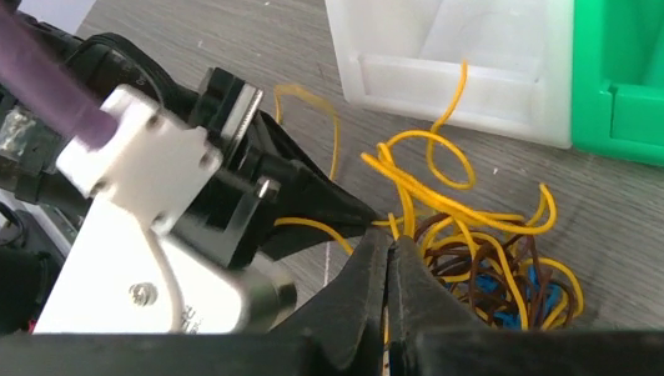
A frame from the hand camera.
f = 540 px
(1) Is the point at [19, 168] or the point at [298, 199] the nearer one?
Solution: point at [19, 168]
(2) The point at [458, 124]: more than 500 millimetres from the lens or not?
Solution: no
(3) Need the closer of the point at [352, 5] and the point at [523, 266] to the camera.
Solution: point at [523, 266]
